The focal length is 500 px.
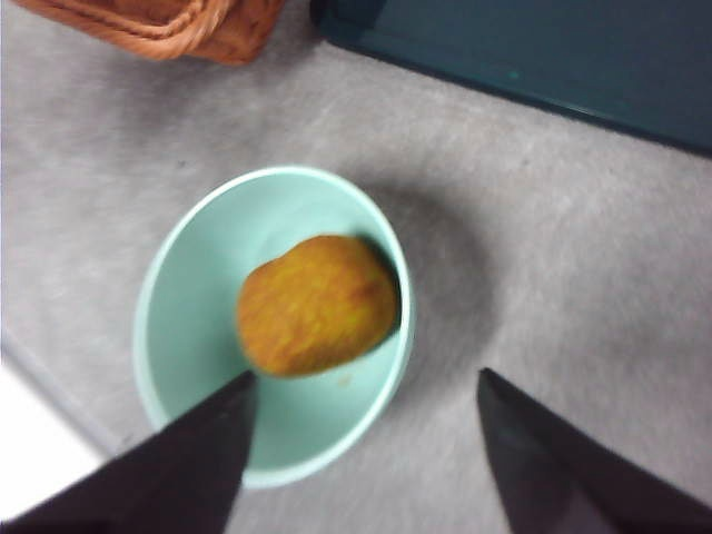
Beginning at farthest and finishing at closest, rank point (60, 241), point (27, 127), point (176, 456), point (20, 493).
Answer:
point (27, 127) > point (60, 241) > point (20, 493) > point (176, 456)

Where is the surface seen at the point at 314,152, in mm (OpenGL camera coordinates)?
(-27, 61, -270)

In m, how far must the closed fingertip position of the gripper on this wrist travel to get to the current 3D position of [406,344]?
0.054

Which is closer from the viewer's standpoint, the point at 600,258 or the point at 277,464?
the point at 277,464

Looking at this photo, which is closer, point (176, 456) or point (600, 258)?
point (176, 456)

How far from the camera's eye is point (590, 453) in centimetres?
8.2

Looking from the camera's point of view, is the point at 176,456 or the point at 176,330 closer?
the point at 176,456

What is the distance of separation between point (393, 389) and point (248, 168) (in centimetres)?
16.5

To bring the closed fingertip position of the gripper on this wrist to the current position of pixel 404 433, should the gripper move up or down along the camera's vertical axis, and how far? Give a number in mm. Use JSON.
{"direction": "down", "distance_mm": 44}

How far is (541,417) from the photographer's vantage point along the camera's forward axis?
9.5cm

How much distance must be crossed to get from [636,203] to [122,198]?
28.4 centimetres

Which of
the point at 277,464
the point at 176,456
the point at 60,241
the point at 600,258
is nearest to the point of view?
the point at 176,456

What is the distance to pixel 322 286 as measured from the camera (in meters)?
0.200

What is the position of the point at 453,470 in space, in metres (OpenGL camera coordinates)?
(0.037, -0.086, -0.210)

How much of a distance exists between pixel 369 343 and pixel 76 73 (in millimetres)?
307

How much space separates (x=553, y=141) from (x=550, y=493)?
178mm

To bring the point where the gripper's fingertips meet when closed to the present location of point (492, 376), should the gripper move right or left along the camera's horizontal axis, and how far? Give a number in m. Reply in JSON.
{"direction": "right", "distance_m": 0.028}

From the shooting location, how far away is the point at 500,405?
101 mm

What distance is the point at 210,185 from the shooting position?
29.1 cm

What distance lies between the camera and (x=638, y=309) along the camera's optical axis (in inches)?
7.80

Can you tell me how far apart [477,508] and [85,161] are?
1.030 ft

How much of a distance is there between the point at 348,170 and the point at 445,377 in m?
0.115

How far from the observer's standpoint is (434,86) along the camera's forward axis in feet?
0.827

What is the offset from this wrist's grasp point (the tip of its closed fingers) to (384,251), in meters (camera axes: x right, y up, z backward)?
(0.008, 0.036, -0.094)

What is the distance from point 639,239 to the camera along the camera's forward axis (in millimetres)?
203

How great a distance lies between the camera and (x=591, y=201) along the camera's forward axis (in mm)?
213

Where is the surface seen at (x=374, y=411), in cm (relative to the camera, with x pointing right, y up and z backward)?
(0.3, -5.0, -17.2)
